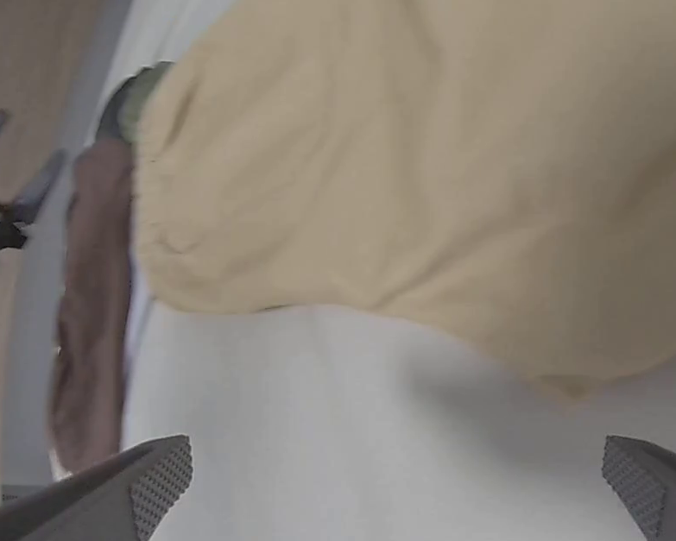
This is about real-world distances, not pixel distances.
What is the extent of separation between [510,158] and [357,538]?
16.2cm

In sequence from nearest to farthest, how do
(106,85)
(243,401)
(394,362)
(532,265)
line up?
(532,265) < (394,362) < (243,401) < (106,85)

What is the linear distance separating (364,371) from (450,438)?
0.049 meters

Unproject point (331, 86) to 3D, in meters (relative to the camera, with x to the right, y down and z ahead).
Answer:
(-0.004, -0.093, 0.218)

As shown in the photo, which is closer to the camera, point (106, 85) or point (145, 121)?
point (145, 121)

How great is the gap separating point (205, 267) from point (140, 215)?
11.7 centimetres

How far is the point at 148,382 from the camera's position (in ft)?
1.277

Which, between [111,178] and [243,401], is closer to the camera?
[243,401]

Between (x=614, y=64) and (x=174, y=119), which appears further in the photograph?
(x=174, y=119)

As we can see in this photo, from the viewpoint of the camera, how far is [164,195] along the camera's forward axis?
0.320 metres

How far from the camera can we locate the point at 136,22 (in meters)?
0.847

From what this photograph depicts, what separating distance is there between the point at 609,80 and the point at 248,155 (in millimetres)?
184

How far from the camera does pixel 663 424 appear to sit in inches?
3.85

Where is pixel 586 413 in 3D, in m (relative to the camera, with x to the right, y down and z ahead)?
(0.070, 0.043, 0.115)

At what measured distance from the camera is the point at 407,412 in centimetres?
16.7

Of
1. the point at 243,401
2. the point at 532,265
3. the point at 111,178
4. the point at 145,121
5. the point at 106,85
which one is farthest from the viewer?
the point at 106,85

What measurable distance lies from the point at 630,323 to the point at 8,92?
46.21 inches

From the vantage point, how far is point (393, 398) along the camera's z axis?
0.173m

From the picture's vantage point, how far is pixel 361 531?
175 mm

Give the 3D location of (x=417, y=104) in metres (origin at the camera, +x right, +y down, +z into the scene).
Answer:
(0.031, -0.065, 0.167)

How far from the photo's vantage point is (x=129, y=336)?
1.411ft

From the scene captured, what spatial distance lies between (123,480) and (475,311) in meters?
0.115

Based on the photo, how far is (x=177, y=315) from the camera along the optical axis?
35.9 centimetres
